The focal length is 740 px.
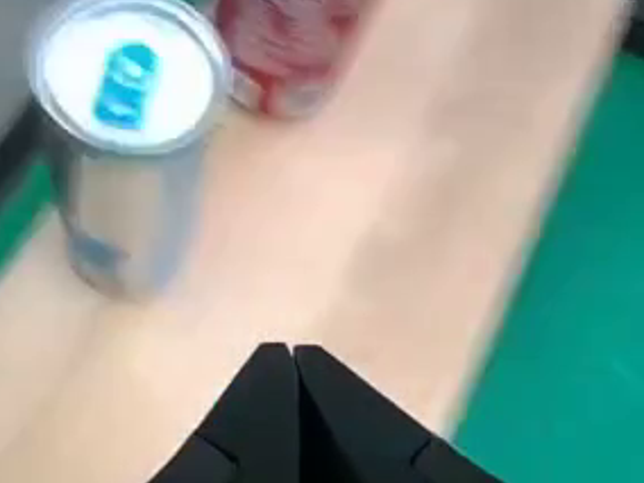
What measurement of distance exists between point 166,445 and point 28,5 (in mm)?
1163

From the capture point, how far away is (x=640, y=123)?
1.503 feet

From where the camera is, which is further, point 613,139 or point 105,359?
point 613,139

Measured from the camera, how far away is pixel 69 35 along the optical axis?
0.185 m

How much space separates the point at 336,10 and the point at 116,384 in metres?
0.166

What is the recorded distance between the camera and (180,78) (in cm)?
18.9

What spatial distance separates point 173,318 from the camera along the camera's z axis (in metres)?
0.301

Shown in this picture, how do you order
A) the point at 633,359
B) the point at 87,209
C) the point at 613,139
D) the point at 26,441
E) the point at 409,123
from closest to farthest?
the point at 87,209 < the point at 26,441 < the point at 409,123 < the point at 633,359 < the point at 613,139

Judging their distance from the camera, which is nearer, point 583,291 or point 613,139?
point 583,291

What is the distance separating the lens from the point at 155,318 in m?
0.299

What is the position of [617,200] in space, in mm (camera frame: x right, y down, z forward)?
(162, -22, 435)

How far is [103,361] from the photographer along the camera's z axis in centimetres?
28.8

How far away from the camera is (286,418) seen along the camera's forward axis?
0.080 m

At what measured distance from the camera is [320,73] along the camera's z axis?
31.0 cm

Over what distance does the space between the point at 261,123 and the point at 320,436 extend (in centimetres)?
27.4

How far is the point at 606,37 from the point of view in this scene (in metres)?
0.420

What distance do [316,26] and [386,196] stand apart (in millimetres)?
97

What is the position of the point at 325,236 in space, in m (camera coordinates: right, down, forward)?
(0.000, -0.002, 0.331)

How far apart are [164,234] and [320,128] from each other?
131 millimetres

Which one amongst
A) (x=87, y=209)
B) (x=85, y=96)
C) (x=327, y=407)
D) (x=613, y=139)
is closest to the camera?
(x=327, y=407)

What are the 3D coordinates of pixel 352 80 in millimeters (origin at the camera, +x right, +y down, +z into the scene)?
(13, -78, 365)

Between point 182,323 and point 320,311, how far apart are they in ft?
0.195

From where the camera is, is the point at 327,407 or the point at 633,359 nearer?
the point at 327,407
